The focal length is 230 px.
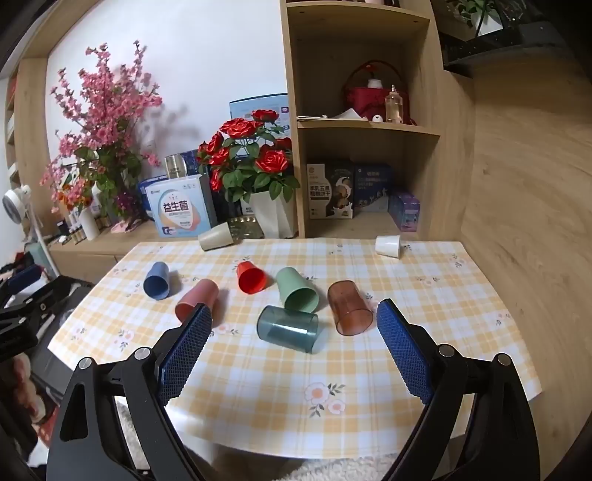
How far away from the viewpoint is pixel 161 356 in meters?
0.068

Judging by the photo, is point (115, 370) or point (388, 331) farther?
point (388, 331)

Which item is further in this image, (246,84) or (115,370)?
(246,84)

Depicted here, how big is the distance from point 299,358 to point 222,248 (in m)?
0.456

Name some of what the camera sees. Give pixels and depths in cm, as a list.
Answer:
- bench (425, 296): 44.6 cm
- teal cup (288, 328): 34.9 cm

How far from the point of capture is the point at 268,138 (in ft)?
1.745

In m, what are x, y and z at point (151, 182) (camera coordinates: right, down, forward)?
(-0.713, -0.319, 0.968)

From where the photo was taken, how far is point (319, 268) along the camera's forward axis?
0.576 m

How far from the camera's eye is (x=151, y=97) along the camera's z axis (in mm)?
672

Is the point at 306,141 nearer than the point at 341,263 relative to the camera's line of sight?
No

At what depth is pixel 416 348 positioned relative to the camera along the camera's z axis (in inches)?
2.79

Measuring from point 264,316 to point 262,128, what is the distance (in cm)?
45.7

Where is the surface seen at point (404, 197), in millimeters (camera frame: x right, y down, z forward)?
(403, -172, 737)

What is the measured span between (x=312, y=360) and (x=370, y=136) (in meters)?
0.830

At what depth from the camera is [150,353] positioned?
0.066 meters

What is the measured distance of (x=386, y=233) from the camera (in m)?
0.755

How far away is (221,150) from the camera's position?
0.550 m

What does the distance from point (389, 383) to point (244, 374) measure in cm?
23.7
